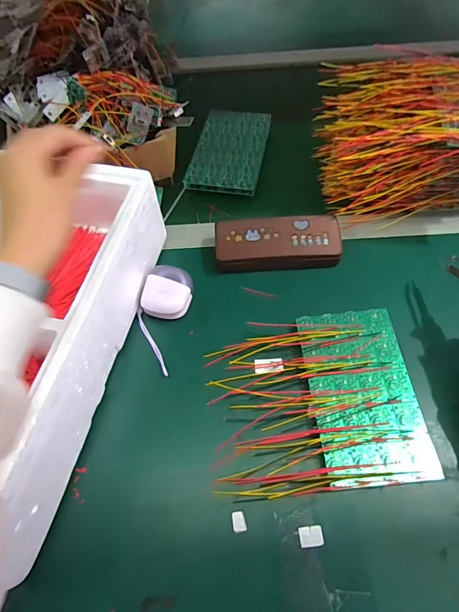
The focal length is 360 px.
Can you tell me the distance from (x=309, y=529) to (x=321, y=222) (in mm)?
331

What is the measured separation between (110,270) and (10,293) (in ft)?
0.380

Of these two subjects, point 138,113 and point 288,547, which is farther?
point 138,113

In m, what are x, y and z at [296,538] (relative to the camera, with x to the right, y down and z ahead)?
(0.059, 0.205, 0.321)

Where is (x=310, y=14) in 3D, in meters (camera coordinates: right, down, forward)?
(0.203, -0.731, 0.913)

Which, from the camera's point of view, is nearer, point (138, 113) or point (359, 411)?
point (359, 411)

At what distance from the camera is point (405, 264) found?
0.454 meters

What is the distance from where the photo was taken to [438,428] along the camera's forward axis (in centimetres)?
36.0

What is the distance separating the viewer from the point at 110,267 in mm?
348

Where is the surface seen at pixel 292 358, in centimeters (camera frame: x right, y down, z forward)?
(6.8, 5.6, 39.2)

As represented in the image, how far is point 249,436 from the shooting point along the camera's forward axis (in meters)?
0.363

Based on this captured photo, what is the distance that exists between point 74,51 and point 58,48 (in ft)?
0.136

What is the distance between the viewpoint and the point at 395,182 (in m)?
0.424

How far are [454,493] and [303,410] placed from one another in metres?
0.150

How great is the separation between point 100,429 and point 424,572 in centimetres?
32.0

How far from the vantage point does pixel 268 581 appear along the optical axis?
1.003ft

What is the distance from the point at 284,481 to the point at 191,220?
1.157ft

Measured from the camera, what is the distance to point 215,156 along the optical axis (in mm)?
551

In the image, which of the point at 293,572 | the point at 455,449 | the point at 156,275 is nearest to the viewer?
the point at 293,572

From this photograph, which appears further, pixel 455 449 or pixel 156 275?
pixel 156 275

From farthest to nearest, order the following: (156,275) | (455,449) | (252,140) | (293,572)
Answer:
1. (252,140)
2. (156,275)
3. (455,449)
4. (293,572)

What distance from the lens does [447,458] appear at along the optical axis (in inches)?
13.58

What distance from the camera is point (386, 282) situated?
17.57 inches
